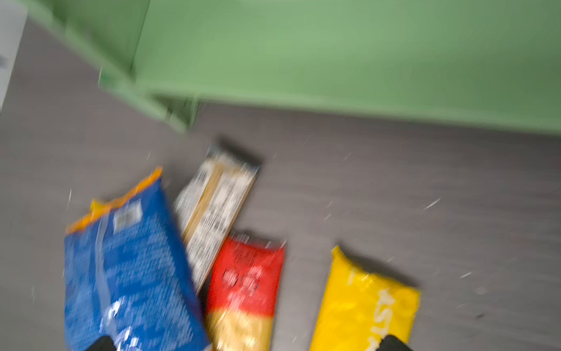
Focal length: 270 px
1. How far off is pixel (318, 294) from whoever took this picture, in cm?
31.2 cm
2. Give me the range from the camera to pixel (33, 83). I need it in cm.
49.9 cm
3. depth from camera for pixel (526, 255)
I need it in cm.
28.7 cm
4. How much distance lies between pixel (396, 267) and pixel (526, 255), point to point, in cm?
11.5 cm
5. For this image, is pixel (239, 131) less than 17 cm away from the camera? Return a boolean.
false
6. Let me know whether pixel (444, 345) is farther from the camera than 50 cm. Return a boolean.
false
